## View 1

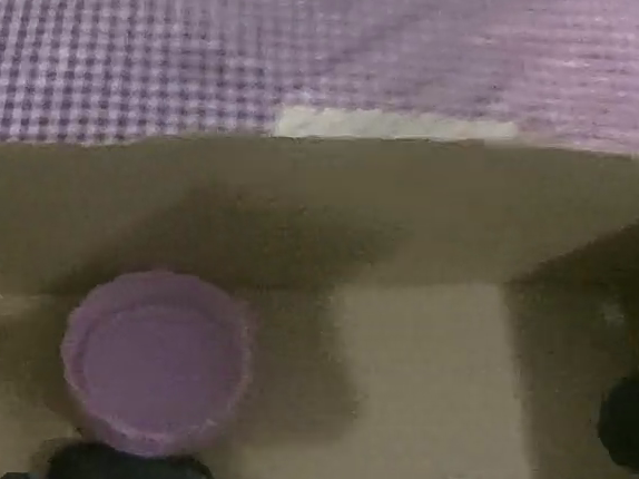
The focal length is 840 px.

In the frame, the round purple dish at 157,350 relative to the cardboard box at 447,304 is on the left.
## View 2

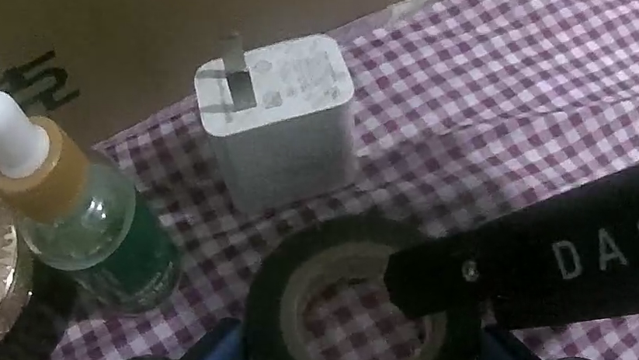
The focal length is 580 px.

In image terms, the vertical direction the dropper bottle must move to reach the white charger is up.
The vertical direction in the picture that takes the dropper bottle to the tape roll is down.
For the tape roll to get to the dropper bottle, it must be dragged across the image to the left.
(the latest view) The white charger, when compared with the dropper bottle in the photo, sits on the right.
